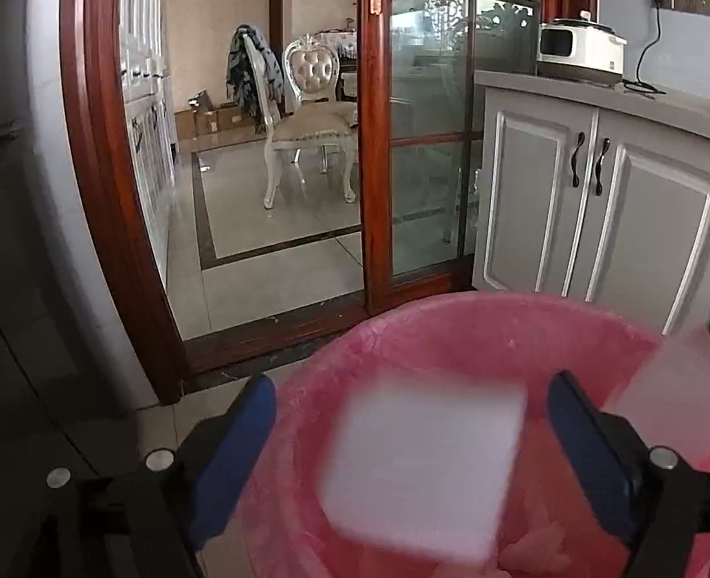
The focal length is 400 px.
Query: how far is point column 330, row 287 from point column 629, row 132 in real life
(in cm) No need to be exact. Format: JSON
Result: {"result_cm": 118}
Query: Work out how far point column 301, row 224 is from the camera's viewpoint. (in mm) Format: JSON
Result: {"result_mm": 2110}
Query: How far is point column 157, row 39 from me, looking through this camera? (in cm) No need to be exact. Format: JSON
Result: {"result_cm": 225}
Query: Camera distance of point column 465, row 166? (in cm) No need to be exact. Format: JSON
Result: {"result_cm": 125}
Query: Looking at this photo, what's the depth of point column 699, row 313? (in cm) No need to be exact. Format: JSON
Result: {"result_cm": 55}
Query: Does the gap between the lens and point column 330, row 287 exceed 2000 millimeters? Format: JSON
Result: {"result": false}
